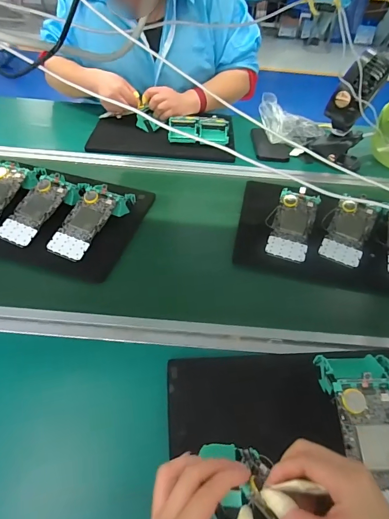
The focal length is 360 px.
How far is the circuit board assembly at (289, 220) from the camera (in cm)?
63.1
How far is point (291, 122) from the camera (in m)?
0.839
